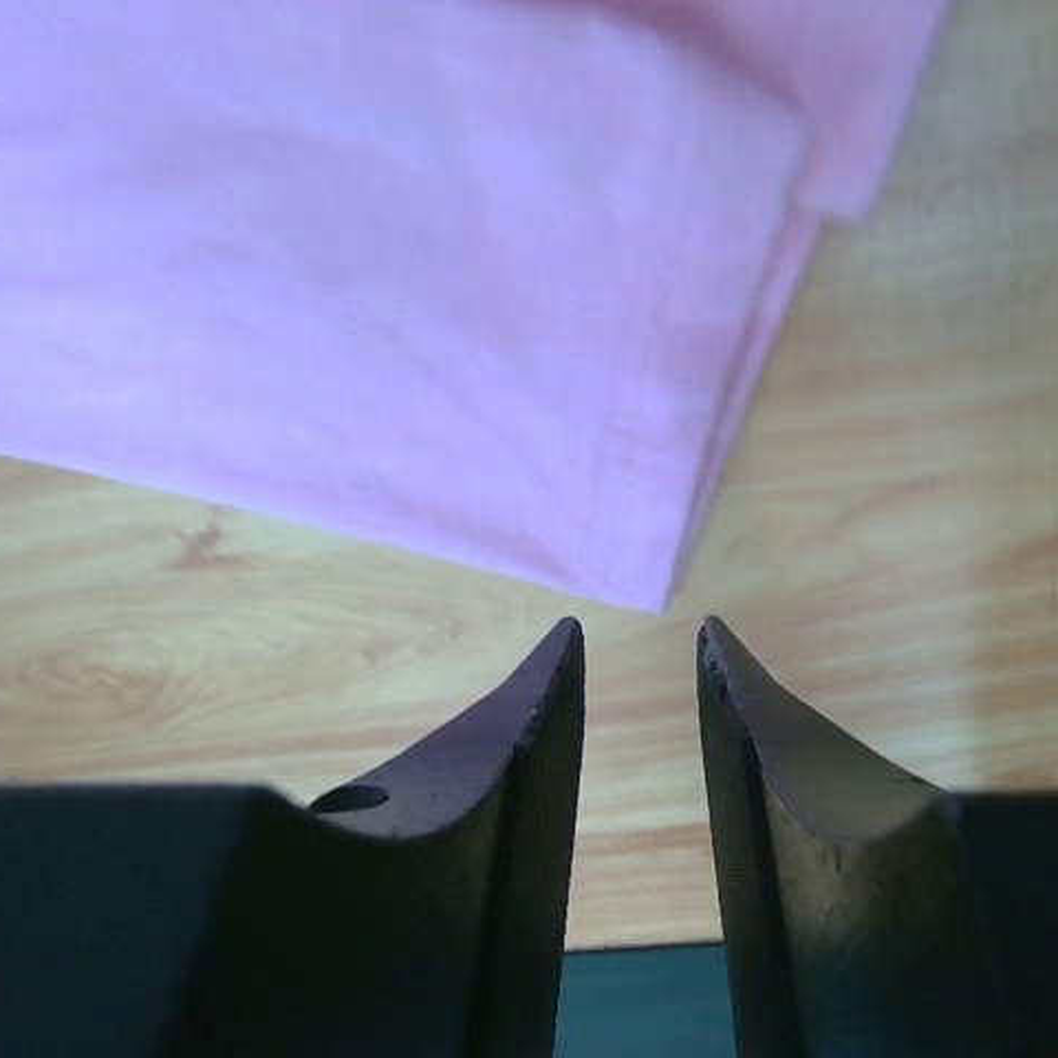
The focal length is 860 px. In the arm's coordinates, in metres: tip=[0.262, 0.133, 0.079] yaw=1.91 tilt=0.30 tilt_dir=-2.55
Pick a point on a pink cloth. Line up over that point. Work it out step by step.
Pink cloth: pixel (428, 276)
Where the gripper would land: (663, 466)
Offset right in the image ≈ -0.049 m
Offset up in the image ≈ 0.046 m
Image right, in the arm's axes = (cos(yaw), sin(yaw)) = (cos(1.91), sin(1.91)) = (-0.333, 0.943)
Image up, in the arm's axes = (-sin(yaw), cos(yaw)) = (-0.943, -0.333)
Move = offset right × image right + offset up × image up = -0.049 × (-0.333, 0.943) + 0.046 × (-0.943, -0.333) = (-0.027, -0.062) m
Goal = tip + move = (0.262, 0.133) + (-0.027, -0.062) = (0.235, 0.071) m
Distance to move = √((-0.027)² + (-0.062)²) = 0.068 m
Lined up before moving (within 0.02 m)? 0.068 ≥ 0.02, so no
